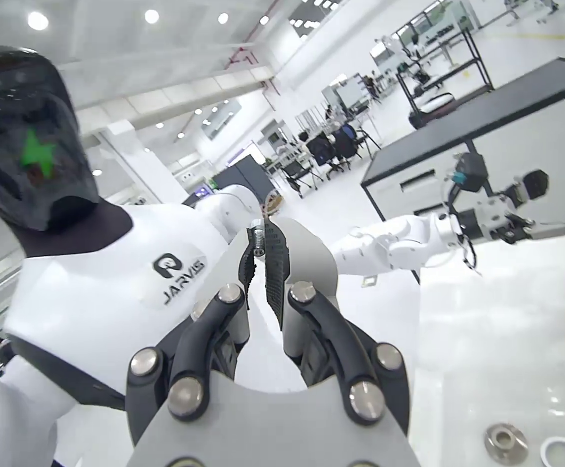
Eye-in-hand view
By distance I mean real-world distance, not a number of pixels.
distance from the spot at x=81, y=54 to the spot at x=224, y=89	278.3cm.
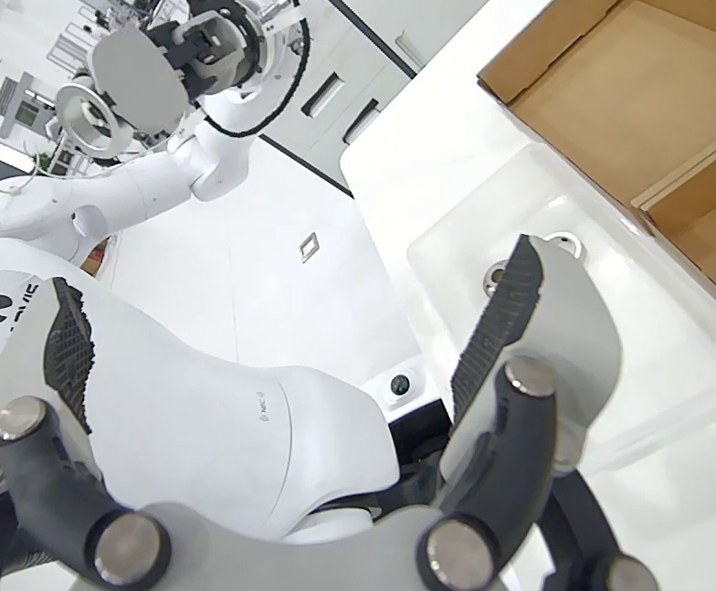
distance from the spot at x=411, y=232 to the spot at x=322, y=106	45.7cm.
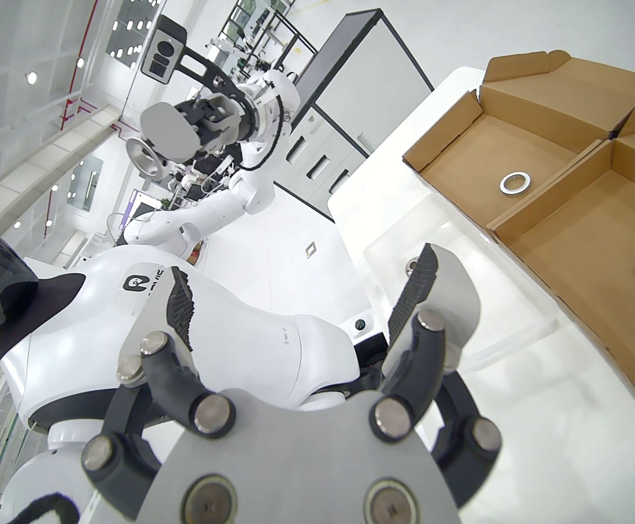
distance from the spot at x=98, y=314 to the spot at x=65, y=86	649.7cm.
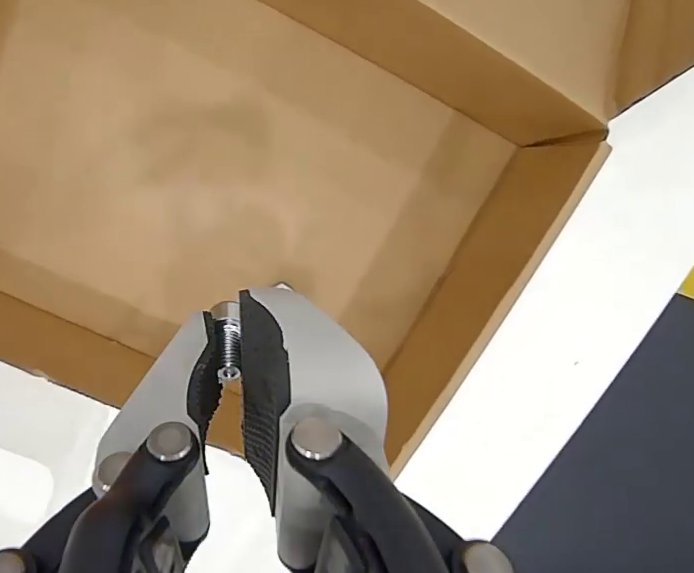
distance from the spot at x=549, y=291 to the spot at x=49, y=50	31.0cm.
